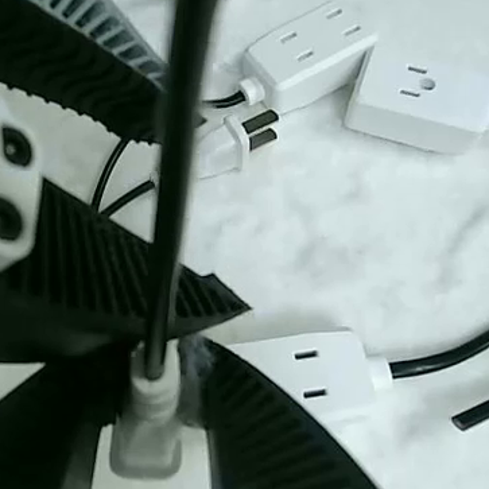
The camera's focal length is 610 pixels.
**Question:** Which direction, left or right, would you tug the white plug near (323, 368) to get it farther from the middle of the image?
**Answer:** Right.

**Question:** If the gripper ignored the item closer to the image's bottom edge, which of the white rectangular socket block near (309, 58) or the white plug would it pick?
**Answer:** The white rectangular socket block.

